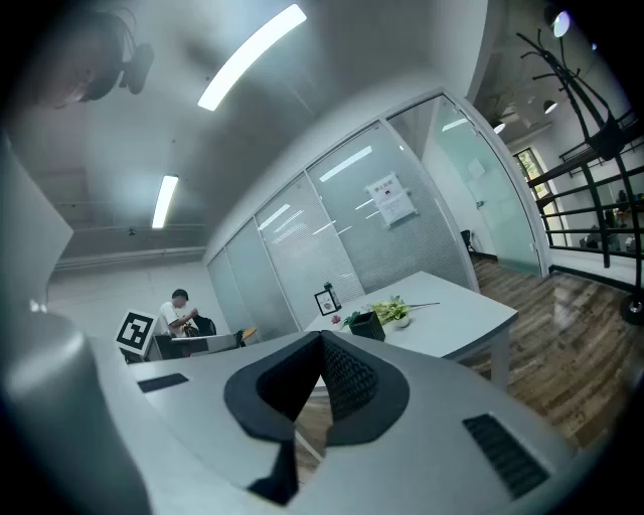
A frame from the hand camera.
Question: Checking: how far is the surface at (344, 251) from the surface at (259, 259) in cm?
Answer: 143

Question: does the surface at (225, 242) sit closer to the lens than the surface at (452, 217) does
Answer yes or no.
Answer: No

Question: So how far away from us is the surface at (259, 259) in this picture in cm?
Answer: 234

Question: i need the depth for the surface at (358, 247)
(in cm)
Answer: 162

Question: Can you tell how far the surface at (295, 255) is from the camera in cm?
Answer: 201

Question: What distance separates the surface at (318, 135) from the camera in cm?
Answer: 170

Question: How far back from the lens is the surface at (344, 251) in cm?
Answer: 169

